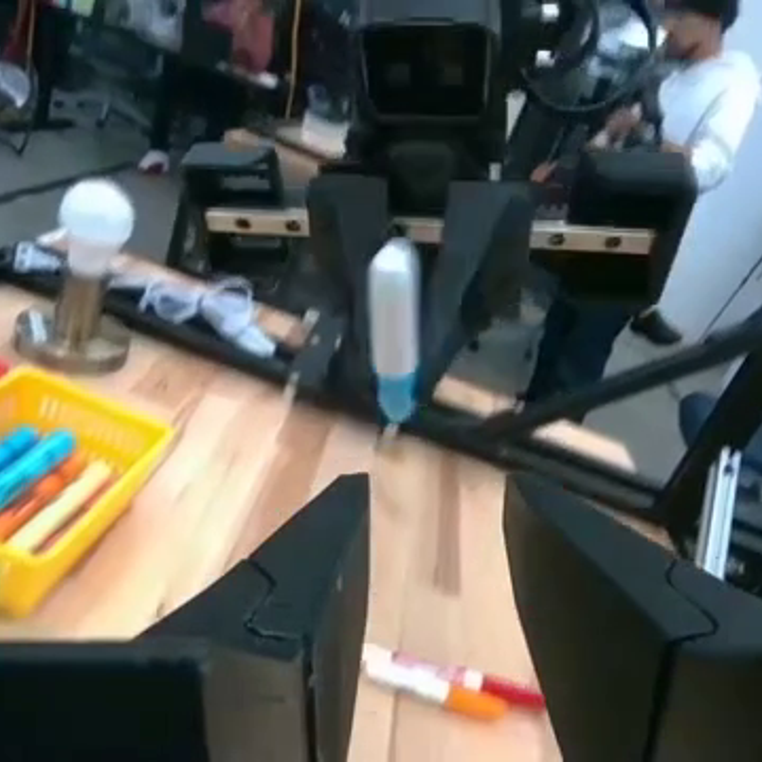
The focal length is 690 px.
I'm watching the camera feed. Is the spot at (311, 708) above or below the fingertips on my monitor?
Below

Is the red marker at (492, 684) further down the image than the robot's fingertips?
Yes

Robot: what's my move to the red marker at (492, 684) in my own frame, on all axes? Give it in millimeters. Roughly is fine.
Right 58 mm; down 263 mm; forward 239 mm

